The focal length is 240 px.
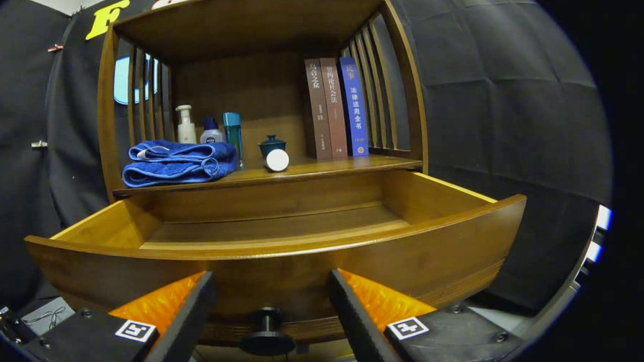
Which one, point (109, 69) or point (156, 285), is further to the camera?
point (109, 69)

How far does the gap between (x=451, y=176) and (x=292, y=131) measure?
27.21 inches

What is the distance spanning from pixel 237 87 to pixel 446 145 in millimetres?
835

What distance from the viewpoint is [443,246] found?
0.165 metres

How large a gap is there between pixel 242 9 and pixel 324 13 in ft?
0.583

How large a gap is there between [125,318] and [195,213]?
407 mm

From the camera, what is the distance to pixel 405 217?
0.418 m

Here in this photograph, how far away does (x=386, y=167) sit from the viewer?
1.212 feet

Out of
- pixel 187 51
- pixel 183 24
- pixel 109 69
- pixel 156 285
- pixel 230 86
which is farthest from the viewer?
pixel 230 86

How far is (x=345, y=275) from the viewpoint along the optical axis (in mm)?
139

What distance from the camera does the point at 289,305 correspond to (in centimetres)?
14.6

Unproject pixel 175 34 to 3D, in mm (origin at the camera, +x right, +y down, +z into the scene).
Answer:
(-301, -384, 350)

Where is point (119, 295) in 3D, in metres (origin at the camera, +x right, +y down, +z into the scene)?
(-0.157, 0.112, 0.116)

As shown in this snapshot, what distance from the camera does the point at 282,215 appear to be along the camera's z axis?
1.517ft

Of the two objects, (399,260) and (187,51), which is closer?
(399,260)

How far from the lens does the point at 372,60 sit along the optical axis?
0.475 m

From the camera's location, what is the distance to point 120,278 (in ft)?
0.375
